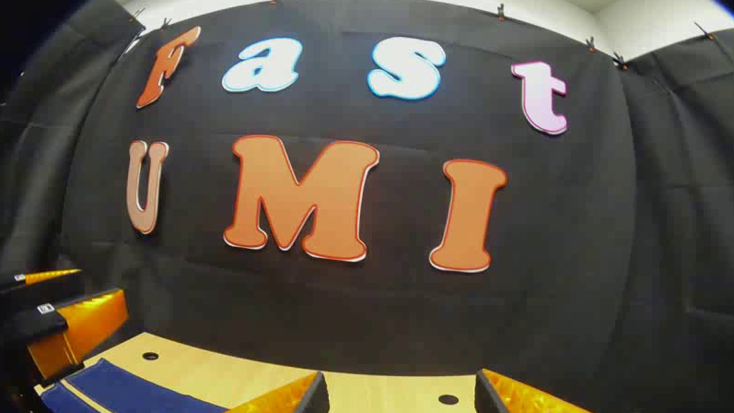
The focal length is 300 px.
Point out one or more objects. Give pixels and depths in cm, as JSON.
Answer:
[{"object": "wooden table", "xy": [367, 395], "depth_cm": 60.5}, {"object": "black cloth wall", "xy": [394, 295], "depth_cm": 72.0}]

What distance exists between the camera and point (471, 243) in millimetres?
722

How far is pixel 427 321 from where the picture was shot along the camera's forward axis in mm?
729

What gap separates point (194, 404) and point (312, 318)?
410 millimetres

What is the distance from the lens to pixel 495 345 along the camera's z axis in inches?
29.39

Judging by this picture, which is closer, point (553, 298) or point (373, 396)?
point (373, 396)

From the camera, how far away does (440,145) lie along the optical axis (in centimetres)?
74.1

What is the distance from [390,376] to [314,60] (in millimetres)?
1068

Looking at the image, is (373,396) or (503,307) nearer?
(373,396)

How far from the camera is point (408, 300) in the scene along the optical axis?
723mm

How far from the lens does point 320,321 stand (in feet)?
2.35

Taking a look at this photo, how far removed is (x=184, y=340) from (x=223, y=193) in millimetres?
509

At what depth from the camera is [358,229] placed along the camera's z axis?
70.8 cm

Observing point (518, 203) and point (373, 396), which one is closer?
point (373, 396)

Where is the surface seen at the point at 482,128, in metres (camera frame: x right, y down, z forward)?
(0.314, -0.257, 0.761)

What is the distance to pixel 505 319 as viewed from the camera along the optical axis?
743 millimetres

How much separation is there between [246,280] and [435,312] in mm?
515

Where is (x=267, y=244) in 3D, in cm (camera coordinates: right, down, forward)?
(-25.0, 10.2, 70.4)
